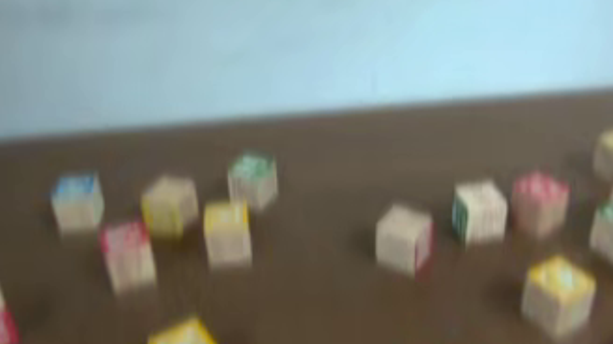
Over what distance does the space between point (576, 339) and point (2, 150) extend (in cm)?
55.2

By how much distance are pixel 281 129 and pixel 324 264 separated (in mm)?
221

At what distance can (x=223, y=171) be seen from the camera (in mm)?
562

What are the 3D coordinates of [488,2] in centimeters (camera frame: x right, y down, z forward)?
(18.9, -17.5, 62.0)

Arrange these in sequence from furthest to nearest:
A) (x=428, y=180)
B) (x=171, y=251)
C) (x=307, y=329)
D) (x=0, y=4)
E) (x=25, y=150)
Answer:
(x=25, y=150)
(x=0, y=4)
(x=428, y=180)
(x=171, y=251)
(x=307, y=329)

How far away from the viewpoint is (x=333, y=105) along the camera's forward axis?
66.3 cm

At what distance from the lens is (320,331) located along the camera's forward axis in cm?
38.3

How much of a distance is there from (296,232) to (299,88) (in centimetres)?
22.0

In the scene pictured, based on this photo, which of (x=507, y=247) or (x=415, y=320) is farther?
(x=507, y=247)

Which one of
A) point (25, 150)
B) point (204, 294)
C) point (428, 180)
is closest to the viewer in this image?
point (204, 294)

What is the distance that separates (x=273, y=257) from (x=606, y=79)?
0.47m

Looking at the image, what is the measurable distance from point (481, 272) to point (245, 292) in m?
0.17

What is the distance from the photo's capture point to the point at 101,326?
39.8 centimetres

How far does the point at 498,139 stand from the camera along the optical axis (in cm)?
58.9

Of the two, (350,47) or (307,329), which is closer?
(307,329)

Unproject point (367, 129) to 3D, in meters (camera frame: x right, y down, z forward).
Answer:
(0.062, -0.043, 0.618)

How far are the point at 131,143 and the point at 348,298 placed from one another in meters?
0.32

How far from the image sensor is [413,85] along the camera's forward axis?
659mm

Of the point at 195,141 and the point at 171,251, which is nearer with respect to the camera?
the point at 171,251

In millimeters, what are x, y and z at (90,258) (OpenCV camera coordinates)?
(-160, 65, 459)

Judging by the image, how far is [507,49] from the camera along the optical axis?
64.9 centimetres

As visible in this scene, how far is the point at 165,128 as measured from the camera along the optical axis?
0.65 meters

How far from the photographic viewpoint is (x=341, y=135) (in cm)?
60.9
